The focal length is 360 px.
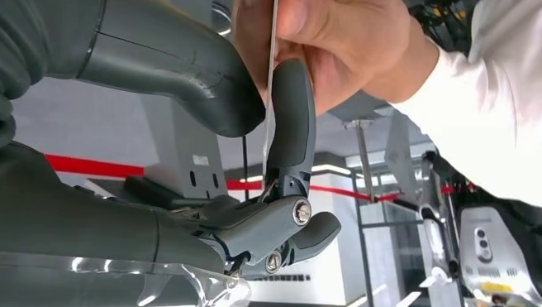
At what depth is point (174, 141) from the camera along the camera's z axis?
1.064m

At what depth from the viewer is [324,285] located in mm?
4679

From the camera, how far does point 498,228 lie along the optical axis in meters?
1.433

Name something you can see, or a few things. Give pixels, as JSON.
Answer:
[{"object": "ID card", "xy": [272, 63]}]

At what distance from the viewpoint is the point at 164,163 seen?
42.54 inches
